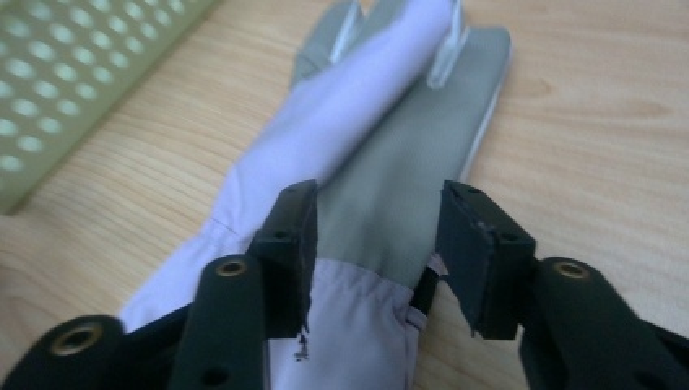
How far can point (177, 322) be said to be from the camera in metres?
0.062

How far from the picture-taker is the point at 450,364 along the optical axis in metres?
0.133

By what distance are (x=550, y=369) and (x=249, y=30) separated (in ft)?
0.907

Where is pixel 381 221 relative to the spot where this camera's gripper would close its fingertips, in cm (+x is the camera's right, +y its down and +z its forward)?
(0.4, 0.3, 0.6)

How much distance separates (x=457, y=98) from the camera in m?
0.167

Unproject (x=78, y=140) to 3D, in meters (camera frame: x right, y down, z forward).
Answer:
(-0.175, -0.036, 0.231)

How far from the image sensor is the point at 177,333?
62mm

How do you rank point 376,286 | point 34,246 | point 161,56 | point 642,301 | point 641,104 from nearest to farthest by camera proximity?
point 376,286 < point 642,301 < point 641,104 < point 34,246 < point 161,56

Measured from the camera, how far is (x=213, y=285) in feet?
0.208

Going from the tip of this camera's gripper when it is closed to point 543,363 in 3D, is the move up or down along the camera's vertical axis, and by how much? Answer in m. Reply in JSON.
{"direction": "down", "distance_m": 0.021}

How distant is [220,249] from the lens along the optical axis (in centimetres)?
12.8

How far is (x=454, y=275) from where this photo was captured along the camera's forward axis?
0.087 m

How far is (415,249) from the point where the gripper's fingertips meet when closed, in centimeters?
1.8

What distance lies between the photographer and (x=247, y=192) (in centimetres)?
13.2

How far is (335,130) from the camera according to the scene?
136 millimetres

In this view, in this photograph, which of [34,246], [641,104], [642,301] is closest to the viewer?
[642,301]

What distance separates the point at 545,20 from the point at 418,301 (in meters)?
0.195

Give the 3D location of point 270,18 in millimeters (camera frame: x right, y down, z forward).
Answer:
(-55, -133, 265)

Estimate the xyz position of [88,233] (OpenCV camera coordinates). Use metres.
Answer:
(-0.143, 0.022, 0.197)

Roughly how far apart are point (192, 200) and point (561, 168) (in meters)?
0.188

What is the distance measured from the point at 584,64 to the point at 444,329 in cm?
16.1

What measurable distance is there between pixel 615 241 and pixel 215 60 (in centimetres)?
25.8

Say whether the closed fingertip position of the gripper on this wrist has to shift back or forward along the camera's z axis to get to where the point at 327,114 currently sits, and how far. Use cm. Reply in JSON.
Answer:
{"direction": "forward", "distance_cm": 2.5}

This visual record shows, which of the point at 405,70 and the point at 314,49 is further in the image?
the point at 314,49

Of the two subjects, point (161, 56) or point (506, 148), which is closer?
point (506, 148)

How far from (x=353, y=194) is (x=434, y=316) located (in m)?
0.061
